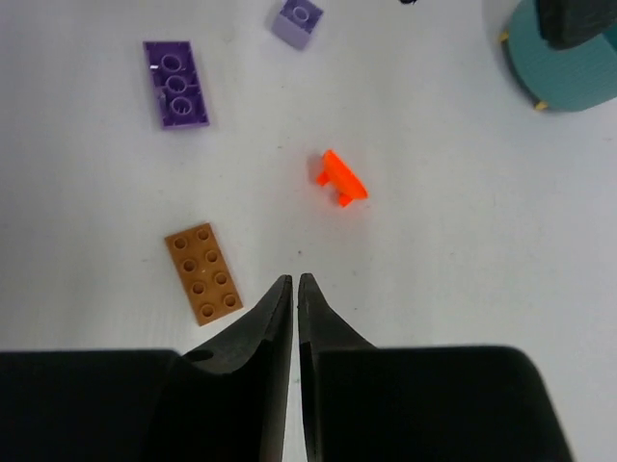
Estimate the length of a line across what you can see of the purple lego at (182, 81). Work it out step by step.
True size ~ 3.1 cm
Edge pixels: (154, 89), (198, 78)
Size in pixels = sqrt((198 - 154)**2 + (89 - 78)**2) = 45 px
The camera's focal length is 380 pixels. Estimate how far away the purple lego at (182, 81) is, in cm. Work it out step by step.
Distance = focal length * true size / size in pixels = 380 * 3.1 / 45 = 26.2 cm
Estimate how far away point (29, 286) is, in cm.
22.5
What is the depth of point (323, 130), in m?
0.321
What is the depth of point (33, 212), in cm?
23.3
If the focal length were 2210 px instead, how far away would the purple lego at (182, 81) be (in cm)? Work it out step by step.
Distance = focal length * true size / size in pixels = 2210 * 3.1 / 45 = 152.2 cm
